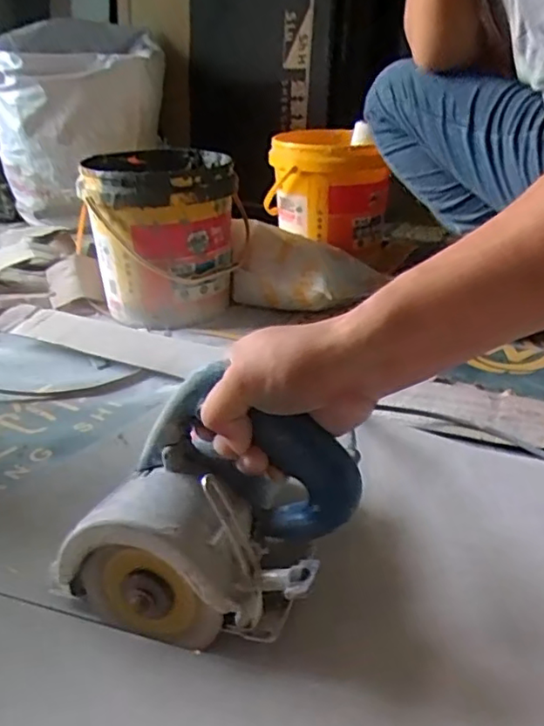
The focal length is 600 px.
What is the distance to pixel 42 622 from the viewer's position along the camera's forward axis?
16.10 inches

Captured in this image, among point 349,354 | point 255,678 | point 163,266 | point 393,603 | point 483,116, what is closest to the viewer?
point 349,354

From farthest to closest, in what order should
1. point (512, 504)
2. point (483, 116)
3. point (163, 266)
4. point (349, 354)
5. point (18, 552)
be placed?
point (163, 266) → point (483, 116) → point (512, 504) → point (18, 552) → point (349, 354)

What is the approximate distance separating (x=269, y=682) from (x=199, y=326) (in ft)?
2.195

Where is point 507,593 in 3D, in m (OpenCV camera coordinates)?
(0.166, 0.162, 0.420)

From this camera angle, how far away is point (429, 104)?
830mm

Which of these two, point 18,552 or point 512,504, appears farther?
point 512,504

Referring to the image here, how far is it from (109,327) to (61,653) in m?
0.581

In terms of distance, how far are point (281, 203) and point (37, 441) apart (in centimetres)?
68.5

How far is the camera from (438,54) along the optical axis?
84.0 centimetres

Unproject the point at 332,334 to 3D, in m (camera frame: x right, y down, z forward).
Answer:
(0.034, -0.016, 0.340)

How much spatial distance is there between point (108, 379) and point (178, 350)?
4.52 inches

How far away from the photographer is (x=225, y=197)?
2.996 feet

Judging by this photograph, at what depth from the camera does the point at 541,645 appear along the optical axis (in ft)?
1.259

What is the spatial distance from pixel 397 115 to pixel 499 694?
0.756 metres

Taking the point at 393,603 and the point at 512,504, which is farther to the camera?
the point at 512,504

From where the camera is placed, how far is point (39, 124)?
1.234 m

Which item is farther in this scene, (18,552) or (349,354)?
(18,552)

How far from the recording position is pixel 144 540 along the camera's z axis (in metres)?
0.351

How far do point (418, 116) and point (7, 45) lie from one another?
847mm

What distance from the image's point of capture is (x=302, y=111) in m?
1.416

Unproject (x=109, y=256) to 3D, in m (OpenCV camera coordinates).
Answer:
(-0.244, -0.160, 0.909)

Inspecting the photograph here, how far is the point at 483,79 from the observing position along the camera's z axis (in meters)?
0.818
